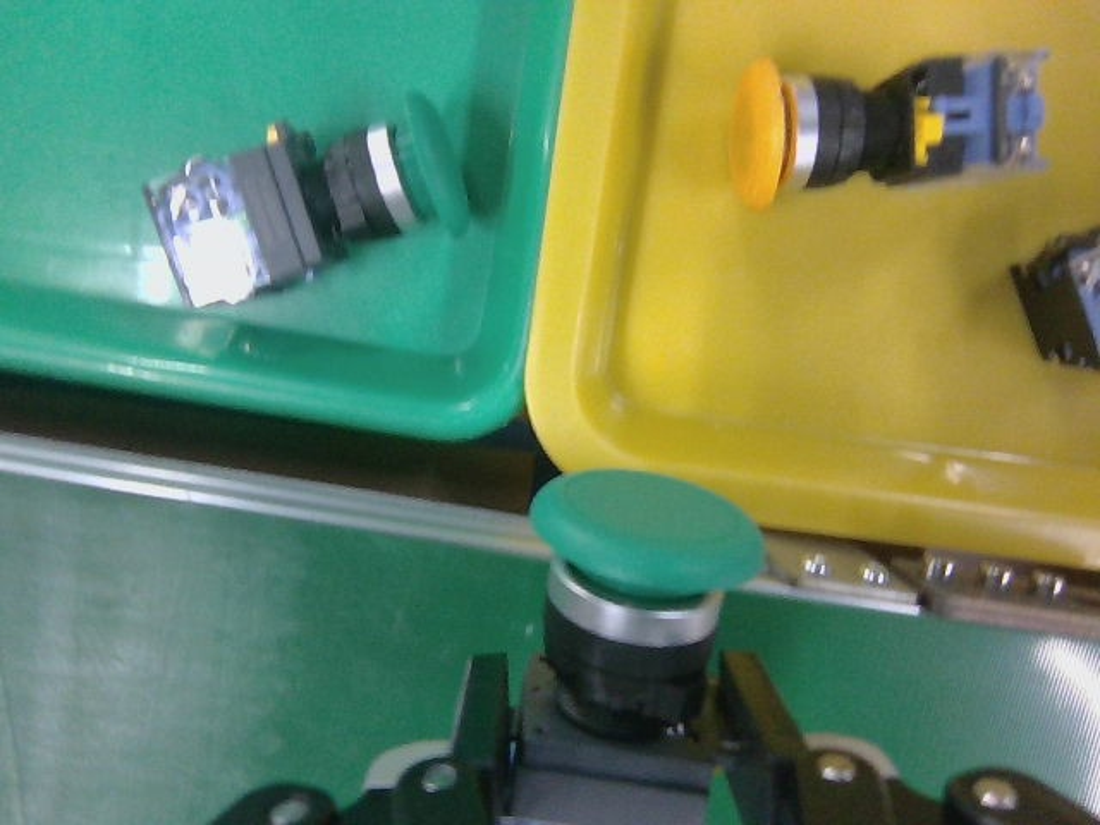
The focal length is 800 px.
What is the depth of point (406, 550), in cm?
18.2
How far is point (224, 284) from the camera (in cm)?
21.3
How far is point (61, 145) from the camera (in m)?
0.23
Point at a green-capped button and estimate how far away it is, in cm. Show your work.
Pixel: (650, 537)
Opposite edges: (538, 533), (760, 533)
Span in pixels = 760 − 538 = 222 px
Actual span ≈ 3.8 cm
Distance = focal length × actual span ÷ span in pixels = 800 × 3.8 ÷ 222 = 13.7 cm
